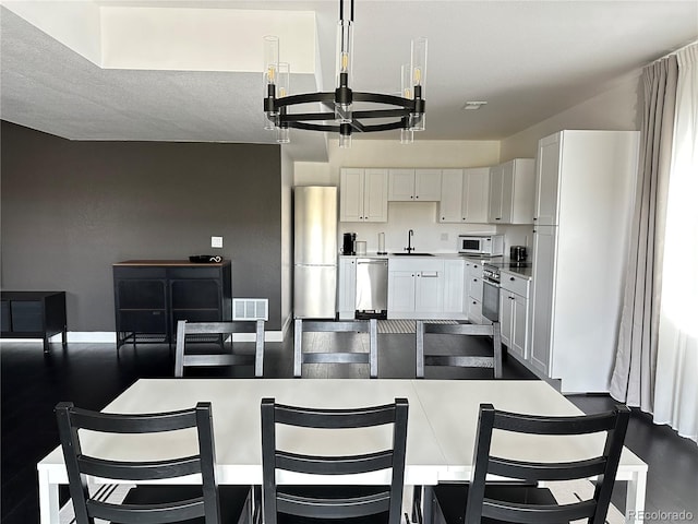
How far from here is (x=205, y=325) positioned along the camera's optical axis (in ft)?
7.50

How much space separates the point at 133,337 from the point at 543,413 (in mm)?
4924

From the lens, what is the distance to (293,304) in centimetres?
673

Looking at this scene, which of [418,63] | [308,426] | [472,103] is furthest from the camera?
[472,103]

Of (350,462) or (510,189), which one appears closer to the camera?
(350,462)

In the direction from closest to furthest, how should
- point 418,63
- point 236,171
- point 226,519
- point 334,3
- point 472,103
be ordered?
point 226,519 → point 418,63 → point 334,3 → point 472,103 → point 236,171

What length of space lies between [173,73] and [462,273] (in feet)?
16.6

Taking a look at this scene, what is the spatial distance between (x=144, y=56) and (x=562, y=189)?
3266mm

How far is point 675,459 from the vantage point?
2857 millimetres

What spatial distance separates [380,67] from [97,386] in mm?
3693

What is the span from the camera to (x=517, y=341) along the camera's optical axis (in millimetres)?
4734

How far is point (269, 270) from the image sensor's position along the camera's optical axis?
18.5 ft

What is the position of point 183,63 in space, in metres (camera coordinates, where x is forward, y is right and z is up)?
(2.64, -0.96, 1.15)

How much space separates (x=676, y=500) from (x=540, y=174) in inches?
109

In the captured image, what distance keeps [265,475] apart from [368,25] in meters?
2.52

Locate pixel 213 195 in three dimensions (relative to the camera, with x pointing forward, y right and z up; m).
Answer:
(5.52, -1.66, 0.81)

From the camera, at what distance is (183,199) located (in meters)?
5.51

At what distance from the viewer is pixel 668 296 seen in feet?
10.7

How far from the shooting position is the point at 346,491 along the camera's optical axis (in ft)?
5.74

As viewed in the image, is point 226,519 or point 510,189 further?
point 510,189

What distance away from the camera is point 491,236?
6.91 m

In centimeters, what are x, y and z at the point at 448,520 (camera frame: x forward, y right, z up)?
(157, 35, -90)

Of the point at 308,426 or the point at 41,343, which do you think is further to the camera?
the point at 41,343
